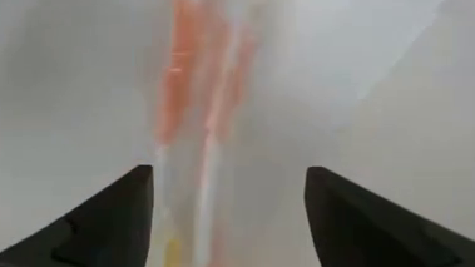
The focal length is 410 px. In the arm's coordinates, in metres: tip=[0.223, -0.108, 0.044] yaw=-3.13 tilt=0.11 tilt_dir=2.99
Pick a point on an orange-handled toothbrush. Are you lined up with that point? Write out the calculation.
Orange-handled toothbrush: at (177, 87)
Spot straight below the gripper: (204, 111)
Error right in the image ≈ -0.010 m
Error up in the image ≈ 0.010 m
Image right, in the arm's axes = (cos(yaw), sin(yaw)) = (cos(-3.13), sin(-3.13)) = (-1.000, -0.012)
Image up, in the arm's axes = (-sin(yaw), cos(yaw)) = (0.012, -1.000)
Move = error right × image right + error up × image up = -0.010 × (-1.000, -0.012) + 0.010 × (0.012, -1.000) = (0.010, -0.010) m
New position = tip + move = (0.223, -0.108) + (0.010, -0.010) = (0.233, -0.118) m
Distance to move = √(0.010² + (-0.010)²) = 0.014 m
Lined up (within 0.02 m)? 0.014 < 0.02, so yes
